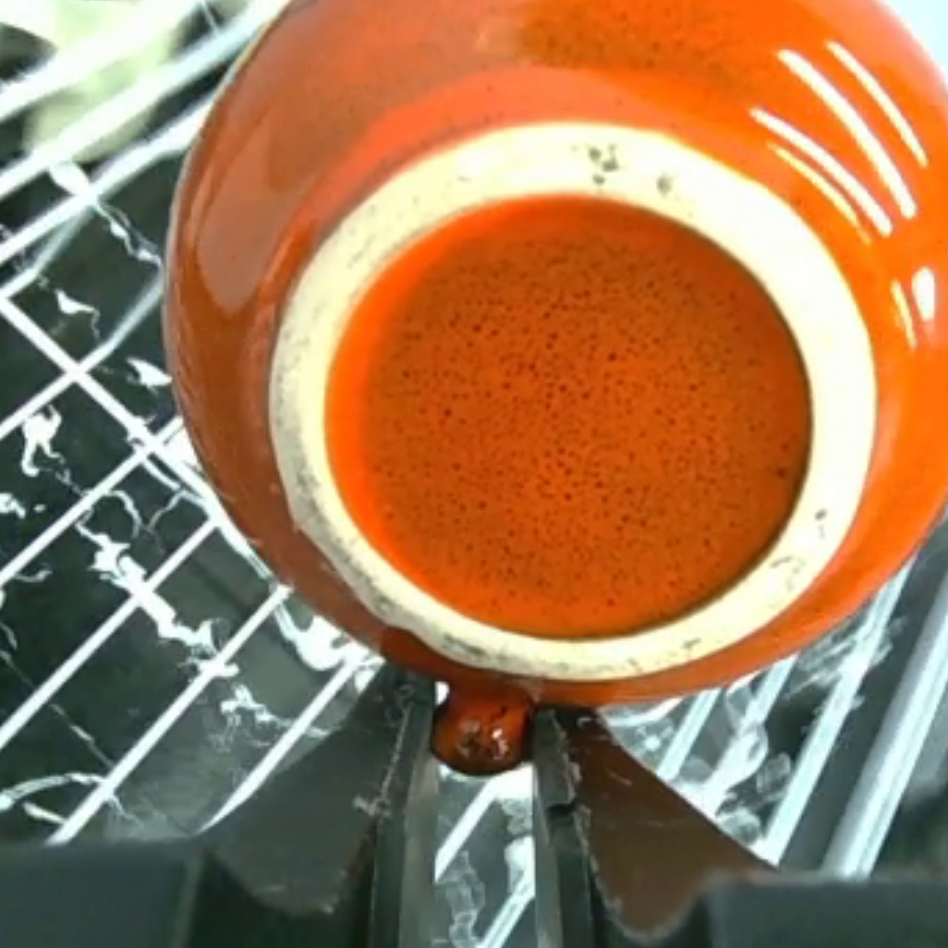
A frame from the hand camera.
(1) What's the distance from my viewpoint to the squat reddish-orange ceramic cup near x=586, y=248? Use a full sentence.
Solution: In this image, the depth of the squat reddish-orange ceramic cup near x=586, y=248 is roughly 8.7 centimetres.
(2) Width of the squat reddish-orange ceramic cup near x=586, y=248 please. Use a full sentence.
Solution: To fit around the squat reddish-orange ceramic cup near x=586, y=248, the fingers should spread 7.8 centimetres.
